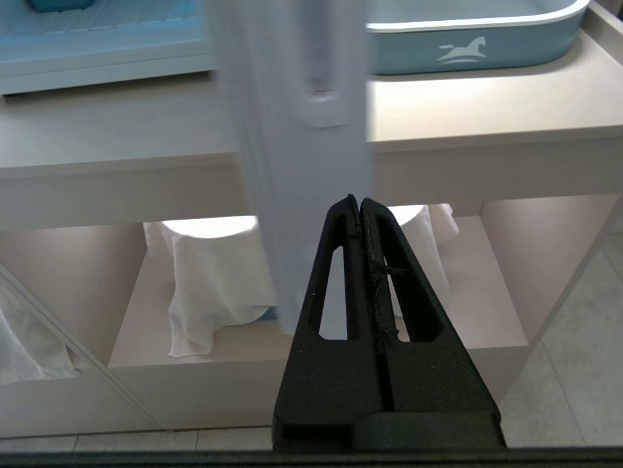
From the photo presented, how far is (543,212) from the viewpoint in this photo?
71.0cm

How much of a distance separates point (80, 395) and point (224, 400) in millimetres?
312

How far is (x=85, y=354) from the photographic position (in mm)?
796

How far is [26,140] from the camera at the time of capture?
48.2cm

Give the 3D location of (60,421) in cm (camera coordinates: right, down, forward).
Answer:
(-62.4, 46.6, 105.8)

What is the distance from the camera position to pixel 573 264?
2.071 ft

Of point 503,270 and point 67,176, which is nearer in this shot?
point 67,176

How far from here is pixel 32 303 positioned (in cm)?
66.5

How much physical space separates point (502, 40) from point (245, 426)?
103.9 centimetres

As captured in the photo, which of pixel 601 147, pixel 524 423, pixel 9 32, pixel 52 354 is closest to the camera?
pixel 601 147

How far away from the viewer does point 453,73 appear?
51.2 centimetres

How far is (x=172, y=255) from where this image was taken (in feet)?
2.668

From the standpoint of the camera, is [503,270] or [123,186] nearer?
[123,186]

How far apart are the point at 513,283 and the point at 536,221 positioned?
169 mm

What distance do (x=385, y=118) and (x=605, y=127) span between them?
8.98 inches

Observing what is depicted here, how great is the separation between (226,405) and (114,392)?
0.245 meters

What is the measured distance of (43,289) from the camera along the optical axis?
680 mm

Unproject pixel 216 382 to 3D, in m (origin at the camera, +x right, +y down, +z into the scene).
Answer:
(-0.200, 0.312, 0.892)

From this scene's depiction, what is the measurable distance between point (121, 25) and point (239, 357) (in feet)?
1.941

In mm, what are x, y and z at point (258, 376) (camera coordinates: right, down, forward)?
(-109, 293, 873)

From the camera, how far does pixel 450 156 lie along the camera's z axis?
1.476 feet

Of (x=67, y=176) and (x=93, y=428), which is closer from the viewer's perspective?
(x=67, y=176)

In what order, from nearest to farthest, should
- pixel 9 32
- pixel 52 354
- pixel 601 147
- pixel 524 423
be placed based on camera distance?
1. pixel 601 147
2. pixel 9 32
3. pixel 52 354
4. pixel 524 423
